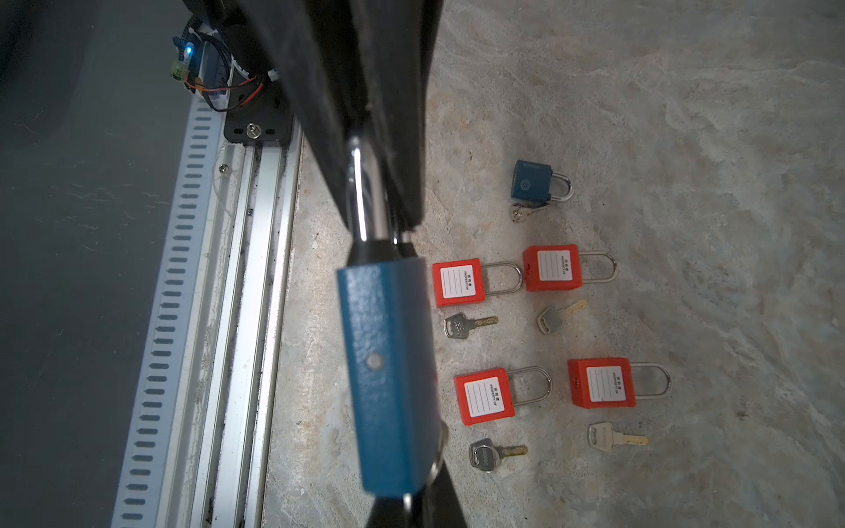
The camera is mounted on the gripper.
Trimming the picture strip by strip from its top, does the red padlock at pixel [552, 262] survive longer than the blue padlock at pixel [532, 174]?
yes

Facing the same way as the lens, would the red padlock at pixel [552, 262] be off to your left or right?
right

